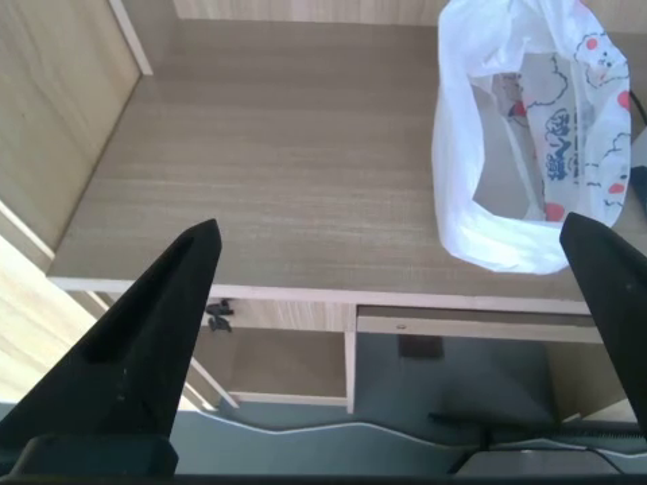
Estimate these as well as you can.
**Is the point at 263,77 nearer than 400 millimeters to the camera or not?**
No.

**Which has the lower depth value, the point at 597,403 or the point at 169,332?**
The point at 169,332.

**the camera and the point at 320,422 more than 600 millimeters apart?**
Yes.

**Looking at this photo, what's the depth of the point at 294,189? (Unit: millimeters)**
Approximately 527 millimeters.

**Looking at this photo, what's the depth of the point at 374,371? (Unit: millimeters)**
Approximately 1128 millimeters.

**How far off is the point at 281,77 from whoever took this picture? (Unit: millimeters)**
Approximately 646 millimeters.

